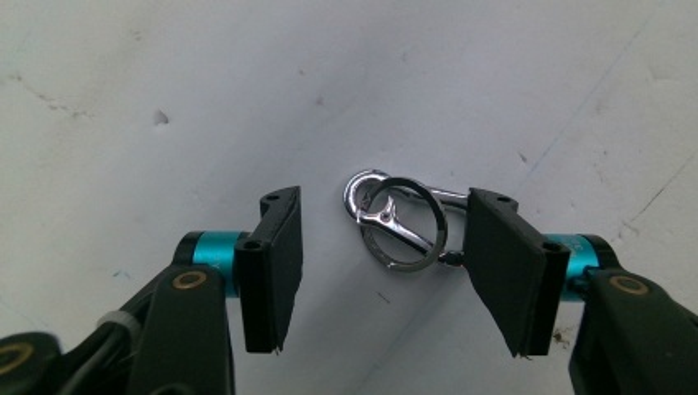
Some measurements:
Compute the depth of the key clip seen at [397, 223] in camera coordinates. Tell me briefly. Maybe 4.8 inches.
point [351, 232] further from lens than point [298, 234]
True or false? True.
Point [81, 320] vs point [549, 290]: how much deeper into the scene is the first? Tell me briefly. About 2.7 inches.
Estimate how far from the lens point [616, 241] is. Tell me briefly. I'd estimate 4.5 inches.
